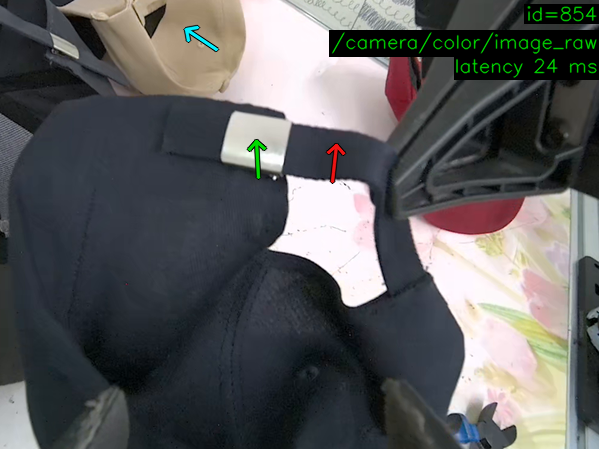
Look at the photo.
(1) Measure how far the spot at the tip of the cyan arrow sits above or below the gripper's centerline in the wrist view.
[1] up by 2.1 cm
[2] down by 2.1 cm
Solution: 1
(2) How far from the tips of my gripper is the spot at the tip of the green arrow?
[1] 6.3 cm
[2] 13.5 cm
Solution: 1
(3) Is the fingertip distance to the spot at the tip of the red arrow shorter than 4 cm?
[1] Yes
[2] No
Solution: 2
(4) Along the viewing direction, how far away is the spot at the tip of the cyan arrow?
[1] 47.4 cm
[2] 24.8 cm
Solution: 1
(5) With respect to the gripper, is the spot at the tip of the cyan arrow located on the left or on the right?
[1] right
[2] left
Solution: 2
